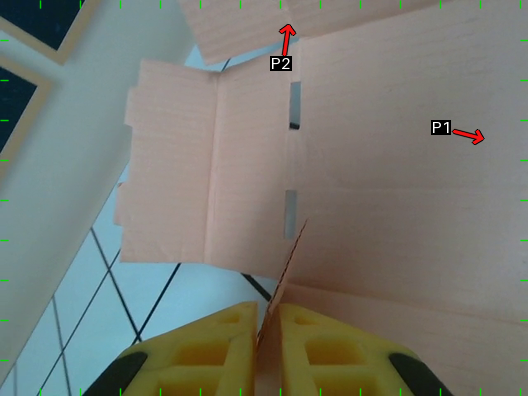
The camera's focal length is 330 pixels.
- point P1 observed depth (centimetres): 10
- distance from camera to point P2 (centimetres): 13
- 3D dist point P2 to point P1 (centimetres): 8
